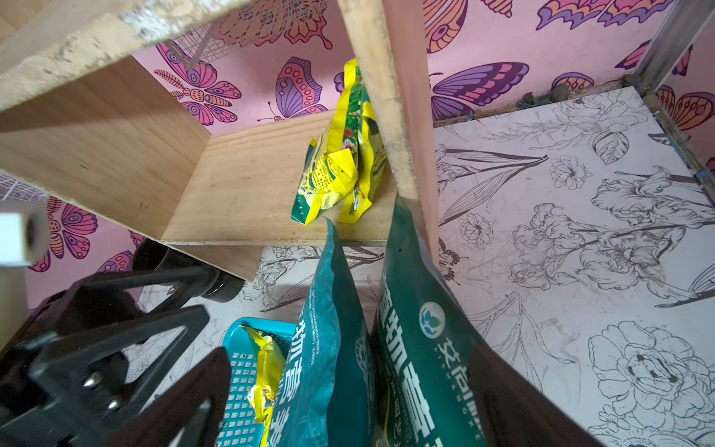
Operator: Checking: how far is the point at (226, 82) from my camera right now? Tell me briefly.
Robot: I'd estimate 0.557 m.
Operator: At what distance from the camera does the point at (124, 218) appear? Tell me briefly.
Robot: 0.334 m.
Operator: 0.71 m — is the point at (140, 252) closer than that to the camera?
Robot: yes
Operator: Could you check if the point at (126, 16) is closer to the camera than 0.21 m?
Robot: yes
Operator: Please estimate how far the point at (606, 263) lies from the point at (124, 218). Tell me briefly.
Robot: Close to 0.664 m.
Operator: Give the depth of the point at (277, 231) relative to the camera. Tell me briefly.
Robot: Its depth is about 0.301 m.
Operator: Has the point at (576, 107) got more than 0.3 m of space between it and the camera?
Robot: yes
